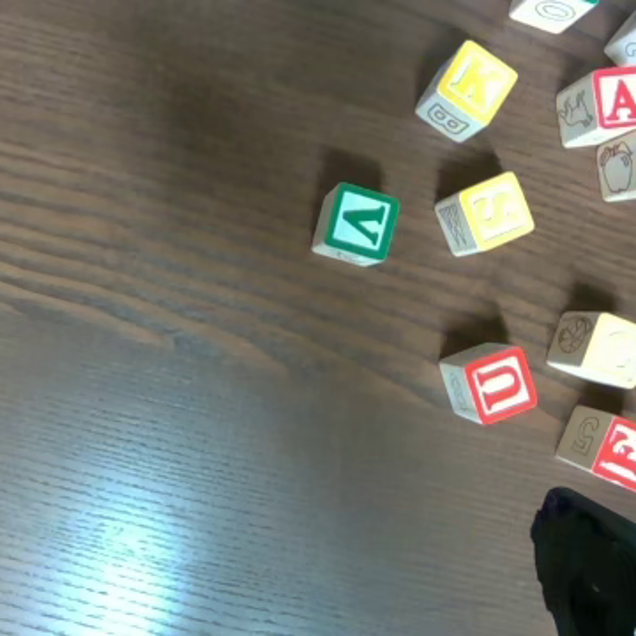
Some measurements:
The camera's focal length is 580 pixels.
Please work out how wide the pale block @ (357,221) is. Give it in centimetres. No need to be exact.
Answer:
3 cm
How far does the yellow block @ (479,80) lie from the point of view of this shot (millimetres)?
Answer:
266 mm
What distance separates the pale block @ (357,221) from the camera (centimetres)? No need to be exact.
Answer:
26 cm
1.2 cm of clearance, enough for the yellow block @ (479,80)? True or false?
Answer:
False
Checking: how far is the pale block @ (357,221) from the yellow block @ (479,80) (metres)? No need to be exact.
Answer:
0.09 m
